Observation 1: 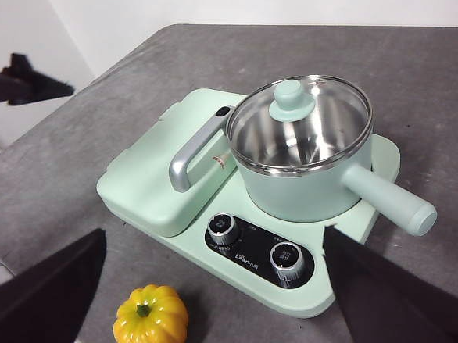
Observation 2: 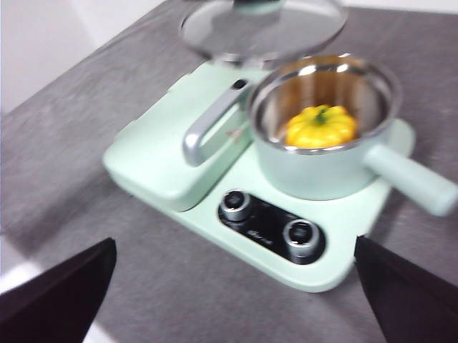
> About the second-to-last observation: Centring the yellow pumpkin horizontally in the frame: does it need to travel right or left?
right
